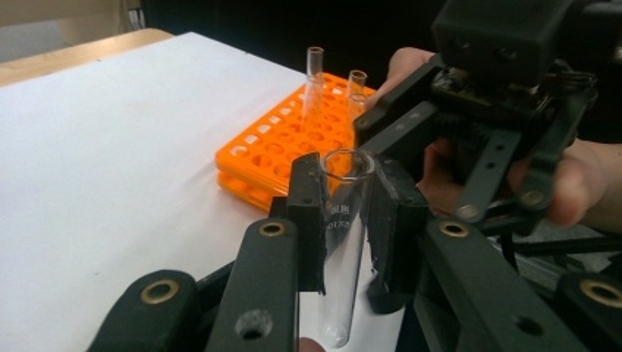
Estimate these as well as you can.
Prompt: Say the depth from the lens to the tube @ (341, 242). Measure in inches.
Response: The tube @ (341, 242) sits about 4 inches away.

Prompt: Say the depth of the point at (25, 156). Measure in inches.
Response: The point at (25, 156) sits about 12 inches away.

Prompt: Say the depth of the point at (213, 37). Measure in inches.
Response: The point at (213, 37) sits about 53 inches away.

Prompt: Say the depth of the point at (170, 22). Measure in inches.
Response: The point at (170, 22) sits about 51 inches away.

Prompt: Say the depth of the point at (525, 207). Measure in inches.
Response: The point at (525, 207) sits about 4 inches away.

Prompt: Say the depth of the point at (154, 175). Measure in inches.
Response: The point at (154, 175) sits about 12 inches away.

